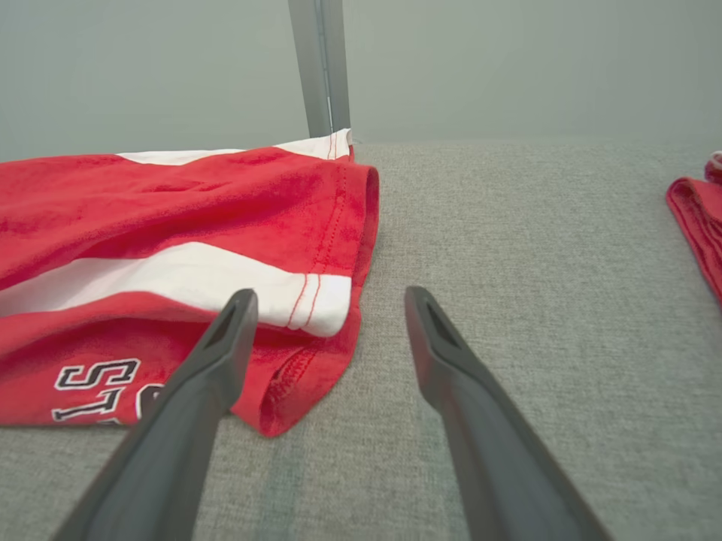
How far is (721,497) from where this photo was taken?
0.113 metres

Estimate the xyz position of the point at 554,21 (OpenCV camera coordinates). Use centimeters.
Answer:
(25.4, -32.8, 50.7)

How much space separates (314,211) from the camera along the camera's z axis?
17.8 centimetres

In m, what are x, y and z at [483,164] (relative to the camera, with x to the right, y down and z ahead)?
(0.086, -0.075, 0.273)

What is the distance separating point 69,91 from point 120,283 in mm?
720

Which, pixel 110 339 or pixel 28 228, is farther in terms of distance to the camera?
pixel 28 228

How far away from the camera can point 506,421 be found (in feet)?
0.231

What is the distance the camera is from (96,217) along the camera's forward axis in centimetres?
16.9

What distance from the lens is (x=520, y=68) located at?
549 mm

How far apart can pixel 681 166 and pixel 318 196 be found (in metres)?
0.244

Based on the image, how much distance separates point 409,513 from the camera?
0.366 feet

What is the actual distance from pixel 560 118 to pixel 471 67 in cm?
15.7

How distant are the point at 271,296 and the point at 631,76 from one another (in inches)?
25.01

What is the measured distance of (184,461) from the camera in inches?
2.37

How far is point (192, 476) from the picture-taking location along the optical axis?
6.2 centimetres

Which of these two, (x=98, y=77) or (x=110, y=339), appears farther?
(x=98, y=77)

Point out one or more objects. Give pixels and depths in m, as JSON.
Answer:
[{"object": "grey post", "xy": [320, 68], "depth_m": 0.565}]
